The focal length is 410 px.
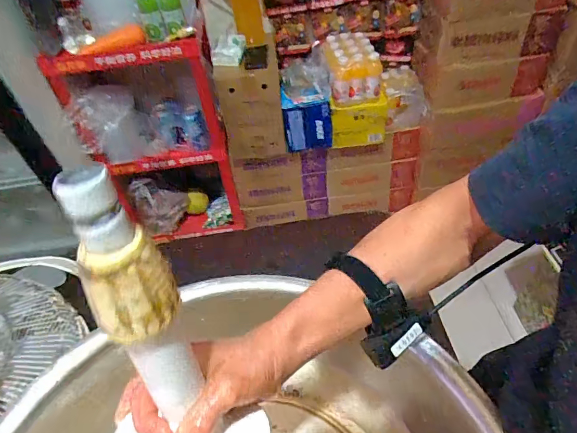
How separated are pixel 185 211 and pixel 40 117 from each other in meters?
0.64

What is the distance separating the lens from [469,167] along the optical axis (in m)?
1.67

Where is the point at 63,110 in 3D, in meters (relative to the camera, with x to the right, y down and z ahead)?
(-0.653, -0.308, 1.176)

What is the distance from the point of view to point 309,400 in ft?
1.97

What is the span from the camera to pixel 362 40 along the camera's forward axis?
4.455ft

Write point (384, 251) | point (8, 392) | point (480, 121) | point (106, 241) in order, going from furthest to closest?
point (480, 121)
point (8, 392)
point (384, 251)
point (106, 241)

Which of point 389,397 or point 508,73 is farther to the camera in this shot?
point 508,73

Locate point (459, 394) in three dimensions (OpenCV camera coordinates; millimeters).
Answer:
(198, 207, 471)

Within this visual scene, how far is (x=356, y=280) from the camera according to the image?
37.9cm

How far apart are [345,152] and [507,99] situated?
61.5 cm

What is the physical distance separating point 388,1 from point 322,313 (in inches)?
51.81

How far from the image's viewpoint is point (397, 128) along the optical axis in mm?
1489

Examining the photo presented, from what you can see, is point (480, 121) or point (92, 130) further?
point (480, 121)

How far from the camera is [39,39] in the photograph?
3.649 feet

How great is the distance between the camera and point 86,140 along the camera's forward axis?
126.6cm

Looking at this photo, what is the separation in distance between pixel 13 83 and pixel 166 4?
46.2 cm

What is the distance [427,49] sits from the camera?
1.44 metres

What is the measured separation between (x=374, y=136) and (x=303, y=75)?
34.9 cm

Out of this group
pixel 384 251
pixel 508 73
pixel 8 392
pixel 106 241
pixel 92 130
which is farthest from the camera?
pixel 508 73

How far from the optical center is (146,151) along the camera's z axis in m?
1.37

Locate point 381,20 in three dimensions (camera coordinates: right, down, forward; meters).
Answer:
(0.321, -0.674, 1.398)

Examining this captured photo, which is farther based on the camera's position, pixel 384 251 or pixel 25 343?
pixel 25 343

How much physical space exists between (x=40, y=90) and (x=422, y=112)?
1.23m
